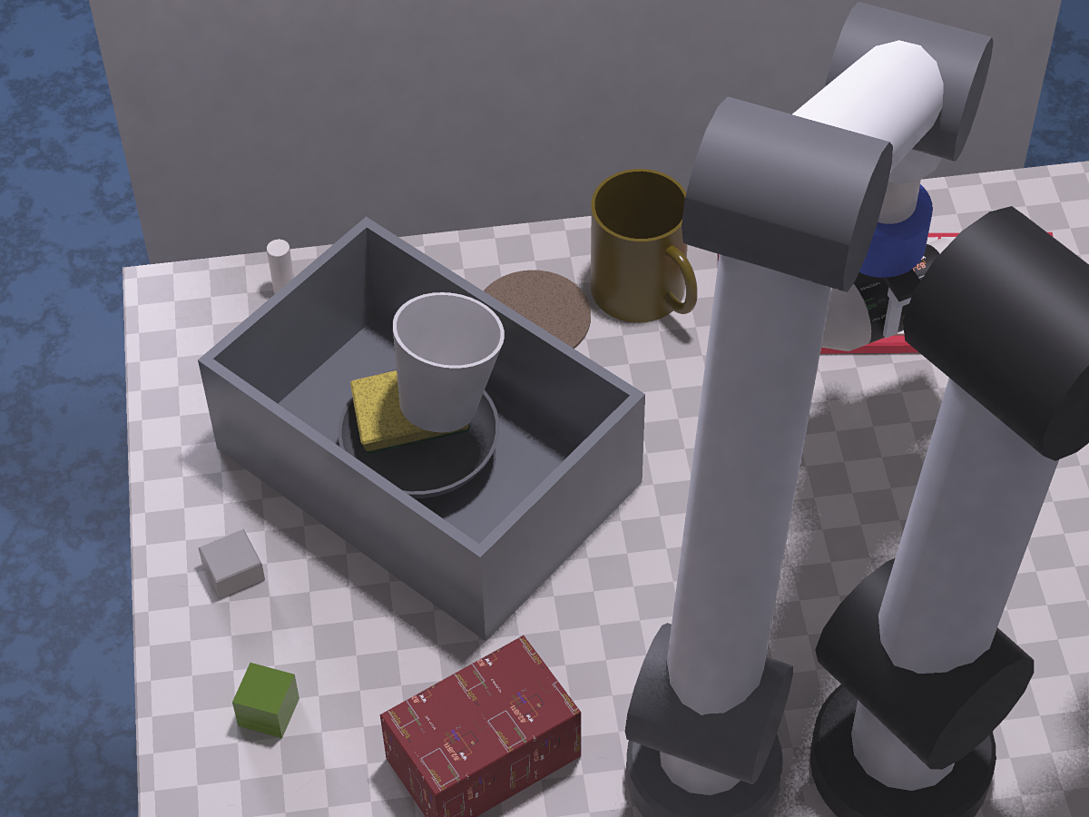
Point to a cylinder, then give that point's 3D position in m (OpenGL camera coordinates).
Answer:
[279,263], at (-0.231, 0.127, -1.961)

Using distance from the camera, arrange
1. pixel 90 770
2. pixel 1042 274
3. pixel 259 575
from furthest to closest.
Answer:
pixel 90 770 → pixel 259 575 → pixel 1042 274

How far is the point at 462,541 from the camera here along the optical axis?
169.3cm

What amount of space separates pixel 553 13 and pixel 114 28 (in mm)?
421

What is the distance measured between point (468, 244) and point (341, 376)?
18.7 cm

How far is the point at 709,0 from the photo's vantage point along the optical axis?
2203 millimetres

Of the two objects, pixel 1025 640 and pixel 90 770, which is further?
pixel 90 770

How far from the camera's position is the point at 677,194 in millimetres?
1937

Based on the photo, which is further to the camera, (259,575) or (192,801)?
(259,575)

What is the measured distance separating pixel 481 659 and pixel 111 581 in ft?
4.29

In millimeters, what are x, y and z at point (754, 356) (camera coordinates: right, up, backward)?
(124, 31, -1327)

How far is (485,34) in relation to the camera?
2198 millimetres

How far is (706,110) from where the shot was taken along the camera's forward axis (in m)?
2.32

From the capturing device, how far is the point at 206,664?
1.77 metres

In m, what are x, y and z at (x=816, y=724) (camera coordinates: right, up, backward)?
(0.205, -0.239, -1.693)

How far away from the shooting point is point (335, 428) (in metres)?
1.91

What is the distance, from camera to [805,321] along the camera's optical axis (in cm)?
131.2

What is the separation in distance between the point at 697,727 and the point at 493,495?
0.36m
